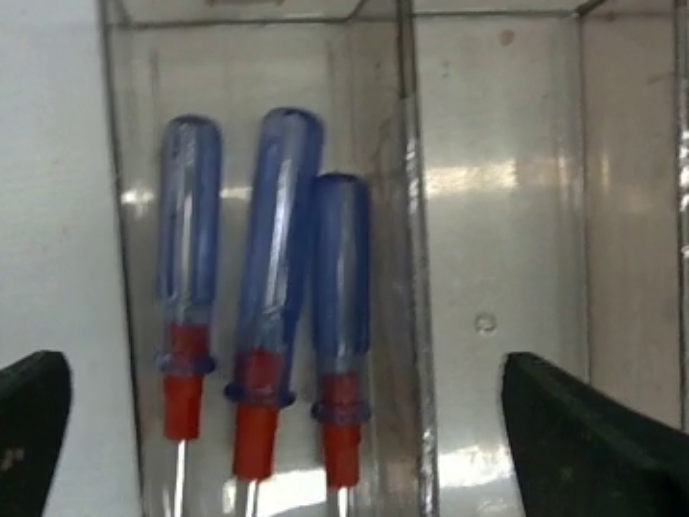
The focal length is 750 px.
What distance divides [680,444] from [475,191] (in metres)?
0.17

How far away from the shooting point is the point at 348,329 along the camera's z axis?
0.24 meters

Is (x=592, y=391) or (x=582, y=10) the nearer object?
(x=592, y=391)

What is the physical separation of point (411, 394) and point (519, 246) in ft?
0.26

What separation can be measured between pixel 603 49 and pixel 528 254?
7.2 centimetres

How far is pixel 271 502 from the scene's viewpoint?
25.0 centimetres

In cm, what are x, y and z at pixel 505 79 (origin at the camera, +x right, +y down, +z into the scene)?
(5.5, -6.1, 26.1)

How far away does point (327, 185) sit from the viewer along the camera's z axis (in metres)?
0.23

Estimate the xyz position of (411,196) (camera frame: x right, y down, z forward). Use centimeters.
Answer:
(1.8, -1.6, 20.5)

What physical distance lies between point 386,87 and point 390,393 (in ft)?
0.30

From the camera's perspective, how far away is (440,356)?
260 millimetres

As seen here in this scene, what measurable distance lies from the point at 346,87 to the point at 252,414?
0.11 m

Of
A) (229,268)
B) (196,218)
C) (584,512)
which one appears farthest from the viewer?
(229,268)

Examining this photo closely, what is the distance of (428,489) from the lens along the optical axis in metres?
0.21

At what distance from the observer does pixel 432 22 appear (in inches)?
10.08

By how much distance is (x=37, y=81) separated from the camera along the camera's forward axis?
0.769 ft

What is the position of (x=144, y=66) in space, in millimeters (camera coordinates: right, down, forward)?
(-64, -61, 240)

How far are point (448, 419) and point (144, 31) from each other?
0.16 m

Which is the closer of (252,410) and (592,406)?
(592,406)

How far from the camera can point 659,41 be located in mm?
225

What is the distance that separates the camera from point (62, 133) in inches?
9.29

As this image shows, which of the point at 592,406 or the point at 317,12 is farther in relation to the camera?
the point at 317,12

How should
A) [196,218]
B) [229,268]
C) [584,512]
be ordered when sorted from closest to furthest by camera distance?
[584,512] → [196,218] → [229,268]
